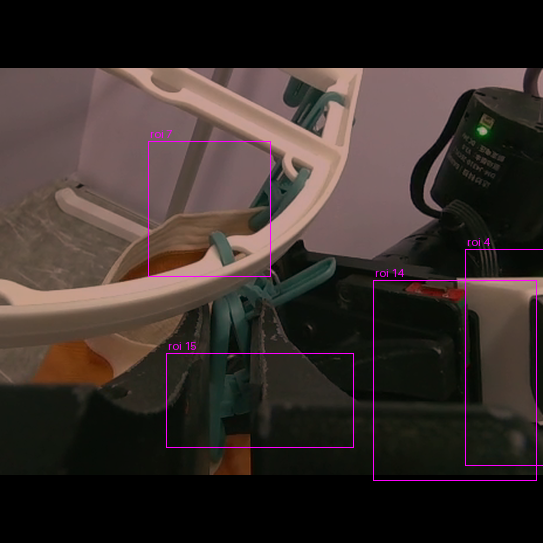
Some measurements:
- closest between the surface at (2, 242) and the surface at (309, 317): surface at (309, 317)
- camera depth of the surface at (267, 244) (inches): 5.1
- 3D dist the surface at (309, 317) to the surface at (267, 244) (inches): 2.7
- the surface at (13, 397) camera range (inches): 1.4
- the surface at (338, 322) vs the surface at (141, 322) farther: surface at (338, 322)
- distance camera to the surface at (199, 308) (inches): 4.8
